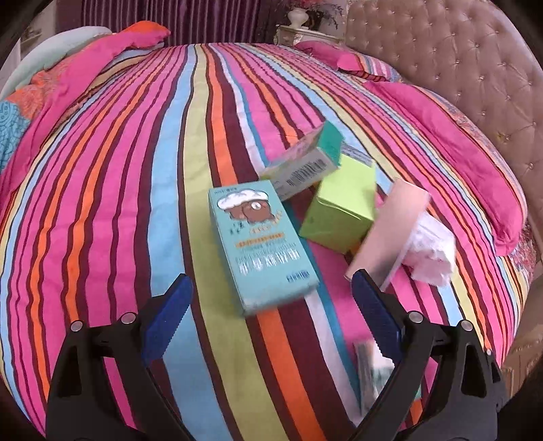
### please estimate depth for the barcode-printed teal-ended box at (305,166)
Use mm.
149

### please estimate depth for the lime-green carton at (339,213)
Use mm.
149

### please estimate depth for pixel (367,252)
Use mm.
137

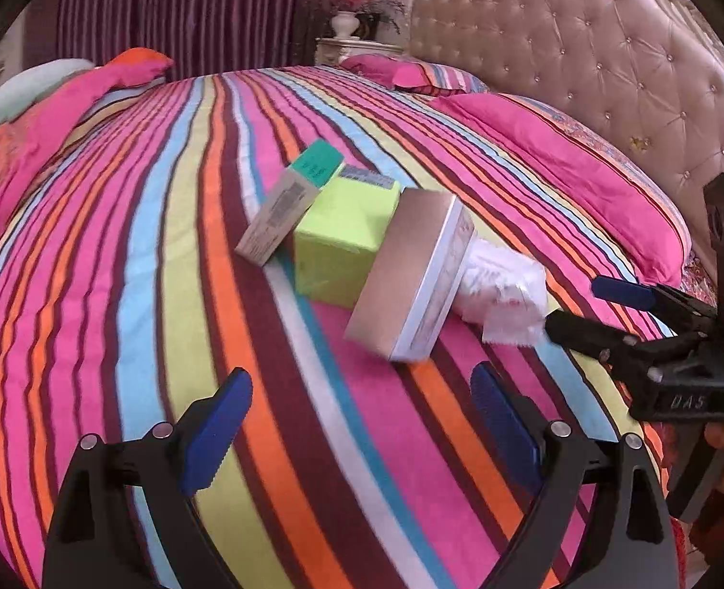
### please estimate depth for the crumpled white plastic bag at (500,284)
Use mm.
159

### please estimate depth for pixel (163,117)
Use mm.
436

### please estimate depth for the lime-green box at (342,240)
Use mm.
156

